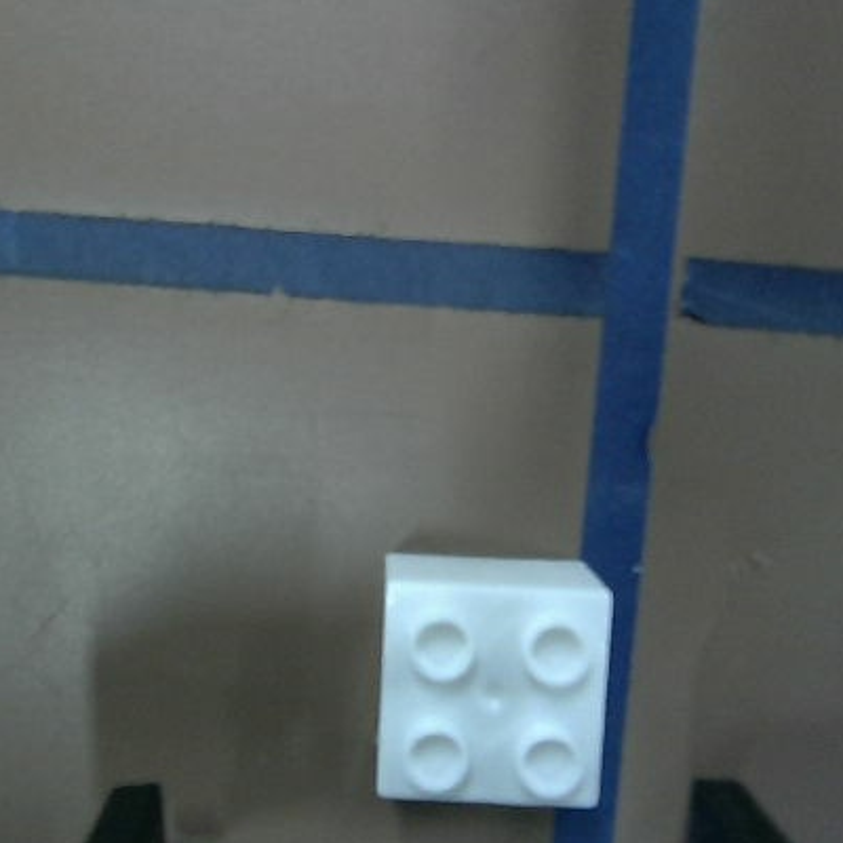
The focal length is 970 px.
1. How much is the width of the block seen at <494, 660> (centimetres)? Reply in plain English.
In reality, the block seen at <494, 660> is 3 cm wide.
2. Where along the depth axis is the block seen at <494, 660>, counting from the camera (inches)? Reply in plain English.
The block seen at <494, 660> sits 6 in from the camera.
